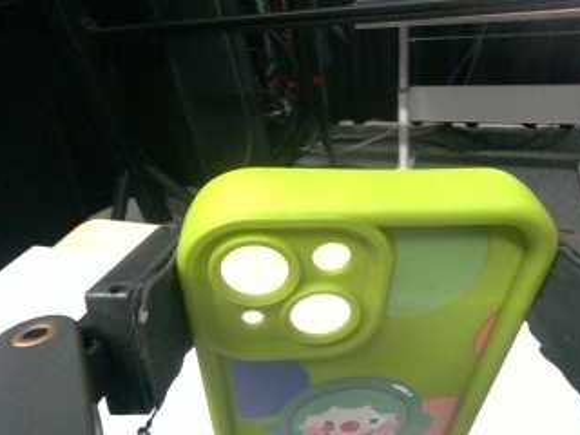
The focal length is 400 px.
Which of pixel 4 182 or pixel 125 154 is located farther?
pixel 125 154

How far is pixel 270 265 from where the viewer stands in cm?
7.4

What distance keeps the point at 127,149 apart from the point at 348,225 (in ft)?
5.221

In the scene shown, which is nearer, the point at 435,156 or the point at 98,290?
the point at 98,290

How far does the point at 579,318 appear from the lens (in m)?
0.071

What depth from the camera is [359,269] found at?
0.074 meters

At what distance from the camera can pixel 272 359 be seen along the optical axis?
3.37 inches

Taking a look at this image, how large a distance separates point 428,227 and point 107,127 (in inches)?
62.38

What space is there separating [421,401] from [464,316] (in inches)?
1.10

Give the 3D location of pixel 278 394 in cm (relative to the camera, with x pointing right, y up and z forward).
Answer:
(-0.3, -4.1, 9.2)

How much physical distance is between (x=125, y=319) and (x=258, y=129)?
1.617 m

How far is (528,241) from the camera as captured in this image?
7.1 cm

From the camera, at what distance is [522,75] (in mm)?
1658

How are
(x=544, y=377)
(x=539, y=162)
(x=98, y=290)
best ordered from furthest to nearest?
(x=539, y=162), (x=544, y=377), (x=98, y=290)

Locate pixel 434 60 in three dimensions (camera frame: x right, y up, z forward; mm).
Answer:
(638, 693, 1688)

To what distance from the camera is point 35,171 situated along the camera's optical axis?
130.2 centimetres

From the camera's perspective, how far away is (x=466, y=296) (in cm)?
7.8

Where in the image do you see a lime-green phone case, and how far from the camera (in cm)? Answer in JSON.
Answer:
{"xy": [363, 307], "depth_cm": 7.8}
